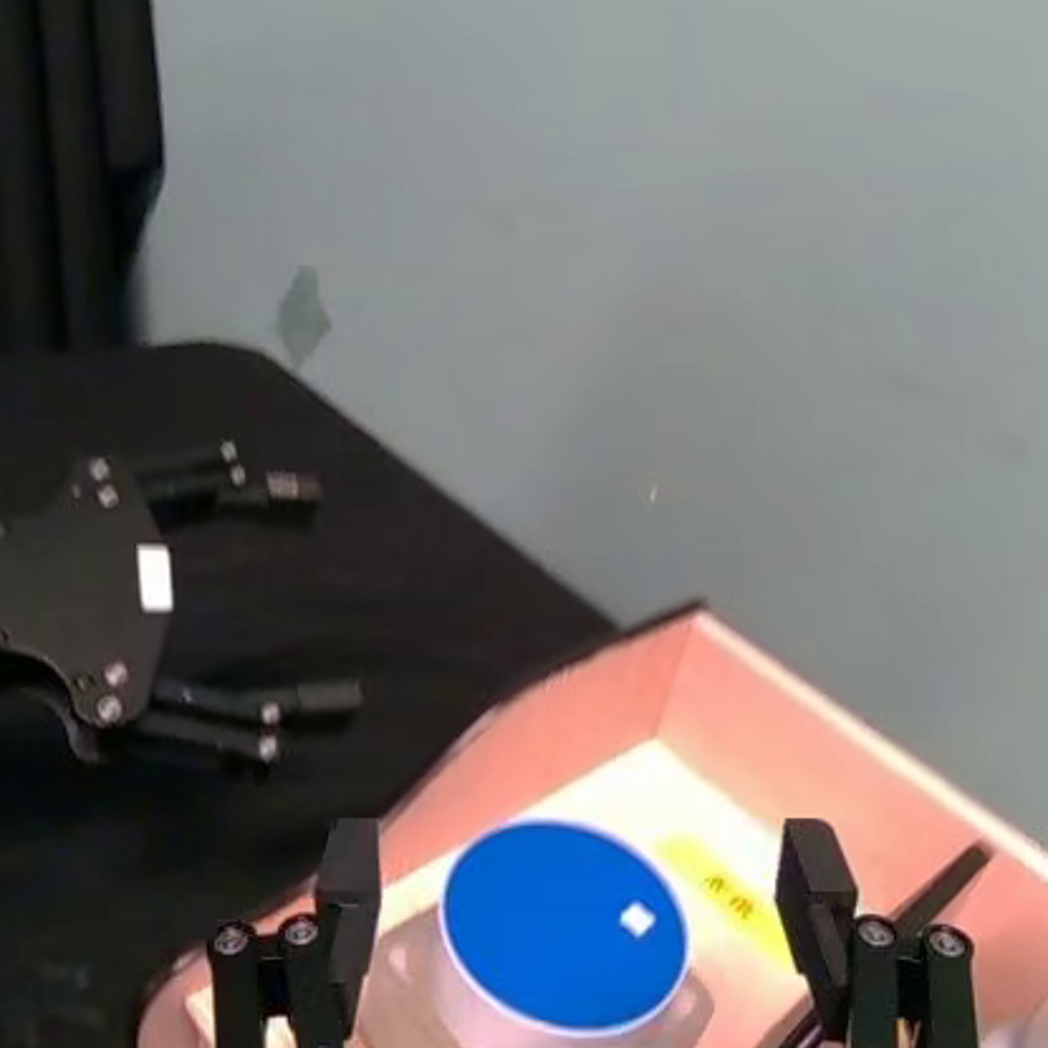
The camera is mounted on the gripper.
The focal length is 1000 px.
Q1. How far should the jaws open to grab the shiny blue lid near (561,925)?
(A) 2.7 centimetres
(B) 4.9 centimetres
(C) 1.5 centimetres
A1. B

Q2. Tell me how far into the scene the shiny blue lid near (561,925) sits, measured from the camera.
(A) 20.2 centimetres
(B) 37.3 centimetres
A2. A

